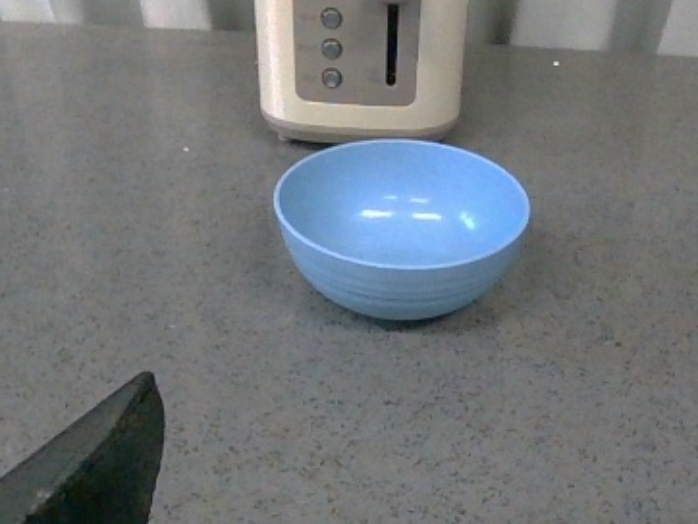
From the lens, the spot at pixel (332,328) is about 0.404 meters away.
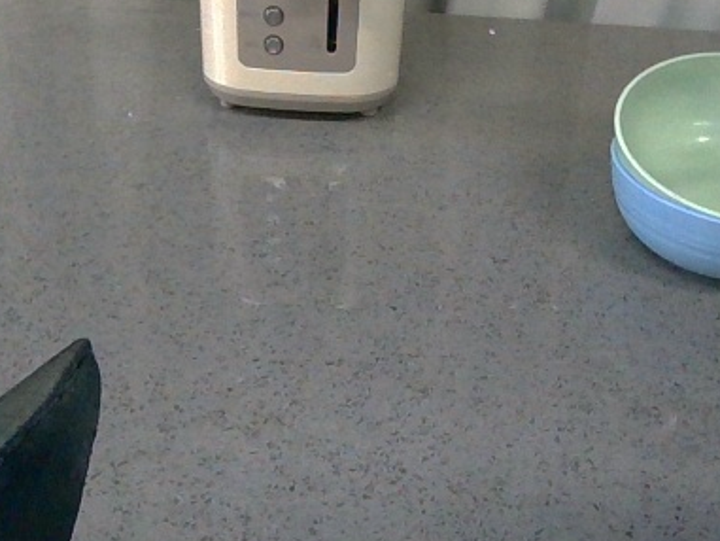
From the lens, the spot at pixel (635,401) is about 0.353 meters away.
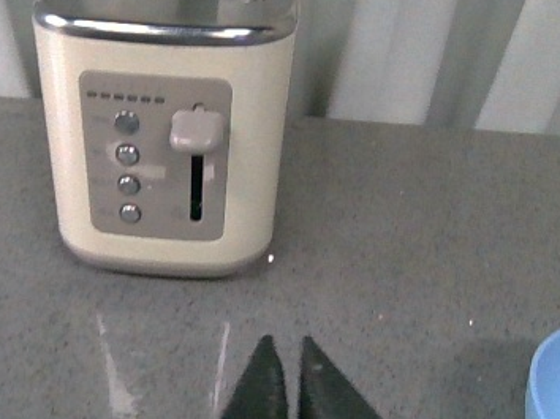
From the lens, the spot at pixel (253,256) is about 0.426 meters away.
